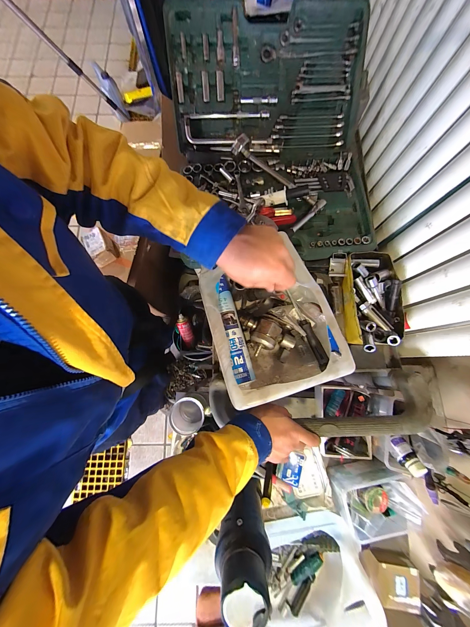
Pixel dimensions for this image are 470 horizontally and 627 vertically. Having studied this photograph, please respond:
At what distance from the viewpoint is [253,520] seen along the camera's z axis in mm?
404

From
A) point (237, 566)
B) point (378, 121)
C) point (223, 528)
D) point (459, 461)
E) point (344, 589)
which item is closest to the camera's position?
point (237, 566)

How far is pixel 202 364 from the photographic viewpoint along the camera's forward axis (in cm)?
122.9

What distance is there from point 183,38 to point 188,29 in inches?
0.96

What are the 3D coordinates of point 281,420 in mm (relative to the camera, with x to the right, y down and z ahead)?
(87, 202, 416)

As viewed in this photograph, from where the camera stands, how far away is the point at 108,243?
3.001 feet

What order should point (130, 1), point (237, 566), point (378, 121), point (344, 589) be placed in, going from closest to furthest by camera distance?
point (237, 566) → point (344, 589) → point (378, 121) → point (130, 1)

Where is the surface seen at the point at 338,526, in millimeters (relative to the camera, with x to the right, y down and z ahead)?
(231, 477, 496)

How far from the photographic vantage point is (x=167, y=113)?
3.654ft

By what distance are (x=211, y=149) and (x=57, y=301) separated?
2.334ft

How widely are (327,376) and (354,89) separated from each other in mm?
837

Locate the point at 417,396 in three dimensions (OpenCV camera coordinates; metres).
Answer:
(0.396, 0.179, 0.480)

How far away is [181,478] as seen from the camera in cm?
28.8

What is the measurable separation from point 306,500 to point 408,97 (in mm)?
1075

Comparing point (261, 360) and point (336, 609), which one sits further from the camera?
point (336, 609)

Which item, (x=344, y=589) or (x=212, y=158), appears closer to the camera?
(x=344, y=589)

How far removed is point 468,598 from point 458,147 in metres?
0.91

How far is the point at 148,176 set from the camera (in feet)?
0.92

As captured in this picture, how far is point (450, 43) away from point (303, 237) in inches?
19.08

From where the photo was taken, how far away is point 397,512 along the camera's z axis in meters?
0.47

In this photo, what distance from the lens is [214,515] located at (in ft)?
0.91

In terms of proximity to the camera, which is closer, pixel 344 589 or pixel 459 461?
pixel 344 589

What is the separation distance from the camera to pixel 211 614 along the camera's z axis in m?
0.82
